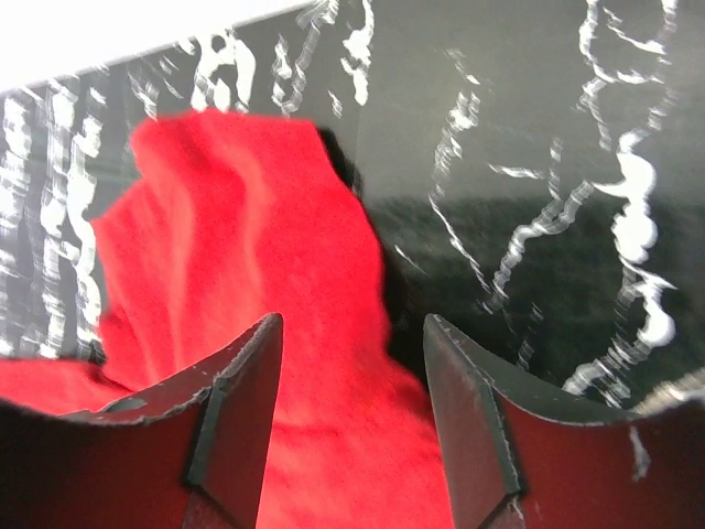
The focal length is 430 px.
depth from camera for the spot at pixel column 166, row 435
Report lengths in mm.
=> Approximately 61 mm.
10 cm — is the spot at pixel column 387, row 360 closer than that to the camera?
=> No.
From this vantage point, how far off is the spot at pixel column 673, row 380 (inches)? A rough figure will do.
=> Approximately 5 in.
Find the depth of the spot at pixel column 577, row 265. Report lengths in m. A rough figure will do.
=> Approximately 0.13 m.
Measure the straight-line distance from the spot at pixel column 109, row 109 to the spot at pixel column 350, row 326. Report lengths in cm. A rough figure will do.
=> Approximately 22 cm.
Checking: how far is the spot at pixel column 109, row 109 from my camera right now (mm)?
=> Approximately 267 mm.
